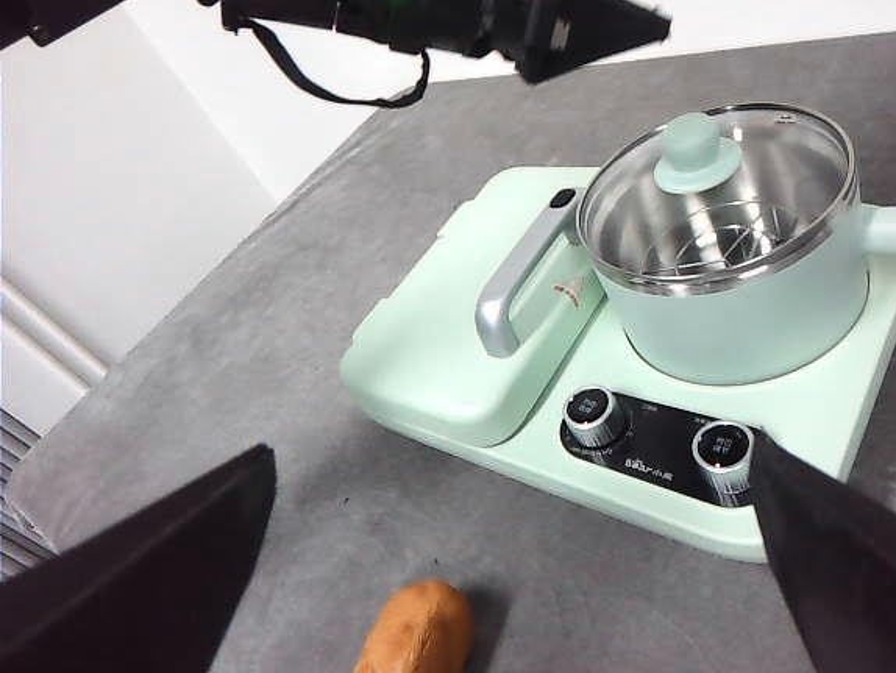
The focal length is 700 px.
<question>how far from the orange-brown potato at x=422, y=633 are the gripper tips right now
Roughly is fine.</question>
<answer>0.32 metres</answer>
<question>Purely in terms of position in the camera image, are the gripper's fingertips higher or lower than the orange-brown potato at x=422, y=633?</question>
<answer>Higher</answer>
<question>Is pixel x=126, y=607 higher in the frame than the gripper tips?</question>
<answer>No</answer>
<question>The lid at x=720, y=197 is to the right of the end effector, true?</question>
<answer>Yes</answer>
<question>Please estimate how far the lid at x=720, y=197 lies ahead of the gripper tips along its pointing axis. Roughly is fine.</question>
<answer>0.30 metres</answer>
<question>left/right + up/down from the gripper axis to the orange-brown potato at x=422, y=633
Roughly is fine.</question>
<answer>Left: 0.05 metres, then down: 0.24 metres</answer>
